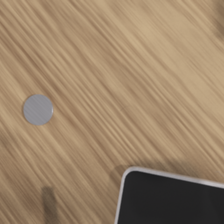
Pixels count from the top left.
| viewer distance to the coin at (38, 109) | 20.3 cm |
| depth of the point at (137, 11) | 19.5 cm |
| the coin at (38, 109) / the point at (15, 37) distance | 6.4 cm |
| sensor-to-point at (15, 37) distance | 20.9 cm |
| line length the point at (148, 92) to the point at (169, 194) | 7.6 cm |
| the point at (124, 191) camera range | 18.7 cm |
